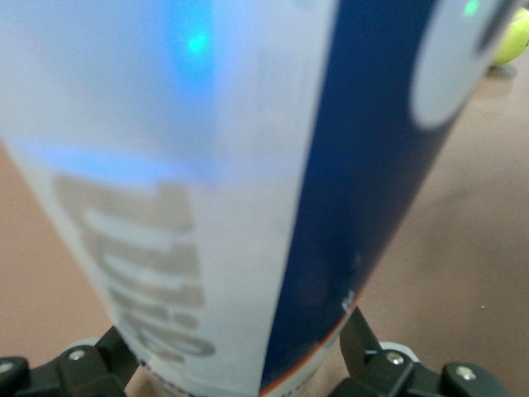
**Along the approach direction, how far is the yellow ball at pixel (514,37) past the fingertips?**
8.9 inches

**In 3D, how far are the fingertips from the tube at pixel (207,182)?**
3.7 inches

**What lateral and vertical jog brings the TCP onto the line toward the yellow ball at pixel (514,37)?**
11.7 inches to the right; 9.2 inches up

